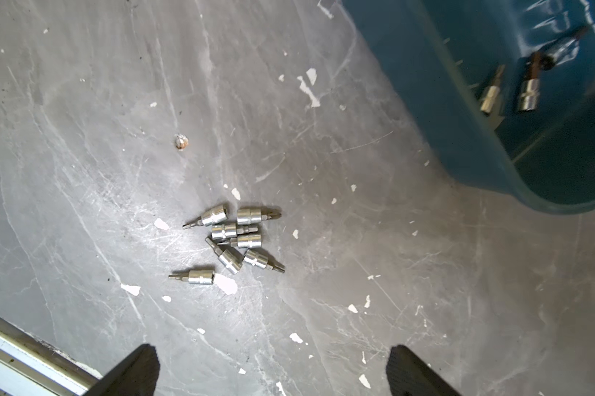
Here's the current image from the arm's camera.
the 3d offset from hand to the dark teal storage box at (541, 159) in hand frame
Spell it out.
right: one hundred ninety millimetres, up: forty-six millimetres and forward: one hundred nine millimetres

